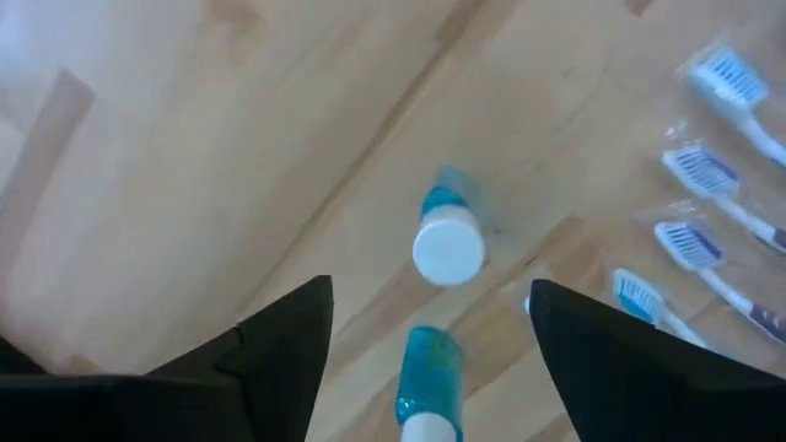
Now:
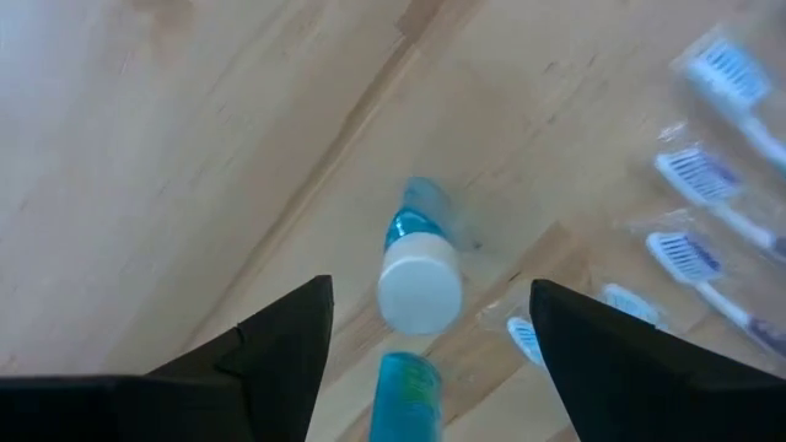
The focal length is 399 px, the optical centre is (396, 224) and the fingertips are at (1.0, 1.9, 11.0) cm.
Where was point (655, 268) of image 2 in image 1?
[661, 254]
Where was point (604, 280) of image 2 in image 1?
[614, 264]
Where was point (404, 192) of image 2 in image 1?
[437, 175]
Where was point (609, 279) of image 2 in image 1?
[618, 264]
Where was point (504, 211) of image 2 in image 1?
[523, 201]
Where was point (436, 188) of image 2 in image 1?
[465, 175]
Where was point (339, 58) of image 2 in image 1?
[383, 64]
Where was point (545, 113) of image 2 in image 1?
[563, 114]
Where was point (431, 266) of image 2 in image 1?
[460, 227]
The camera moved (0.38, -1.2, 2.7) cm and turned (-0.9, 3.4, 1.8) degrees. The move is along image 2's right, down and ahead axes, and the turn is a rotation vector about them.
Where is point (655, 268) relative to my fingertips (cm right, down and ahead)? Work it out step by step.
Match in image 1: (661, 254)
Lens distortion: small
Corrected for the turn = (661, 254) rotated by (0.9, -3.4, -1.8) degrees = (629, 239)
Disparity in y = 239 − 268 = -29 px
Pixels from centre = 239 − 224 = 15 px
Depth = (focal length × move down − pixels from centre × move ahead) ÷ disparity = (399 × (-1.2) − 15 × 2.7) ÷ (-29) = (-478.8 − 40.5) ÷ (-29) = -519.3 ÷ (-29) = 17.9 cm
Right of the camera = (x − centre x) × depth ÷ focal length = (655 − 396) × 17.9 ÷ 399 = 11.6 cm
Down from the camera = (y − centre y) × depth ÷ focal length = (268 − 224) × 17.9 ÷ 399 = 2.0 cm
Offset = (right, down, depth) − fingertips = (11.6, 2.0, 17.9) − (1.0, 1.9, 11.0) = (10.6, 0.1, 6.9) cm
Is that point where the fingertips would close? no
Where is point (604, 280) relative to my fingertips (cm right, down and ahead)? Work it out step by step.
Match in image 1: (614, 264)
Lens distortion: small
Corrected for the turn = (614, 264) rotated by (0.9, -3.4, -1.8) degrees = (585, 250)
Disparity in y = 250 − 280 = -30 px
Pixels from centre = 250 − 224 = 26 px
Depth = (focal length × move down − pixels from centre × move ahead) ÷ disparity = (399 × (-1.2) − 26 × 2.7) ÷ (-30) = (-478.8 − 70.2) ÷ (-30) = -549 ÷ (-30) = 18.3 cm
Right of the camera = (x − centre x) × depth ÷ focal length = (604 − 396) × 18.3 ÷ 399 = 9.5 cm
Down from the camera = (y − centre y) × depth ÷ focal length = (280 − 224) × 18.3 ÷ 399 = 2.6 cm
Offset = (right, down, depth) − fingertips = (9.5, 2.6, 18.3) − (1.0, 1.9, 11.0) = (8.5, 0.7, 7.3) cm
Is that point where the fingertips would close? no
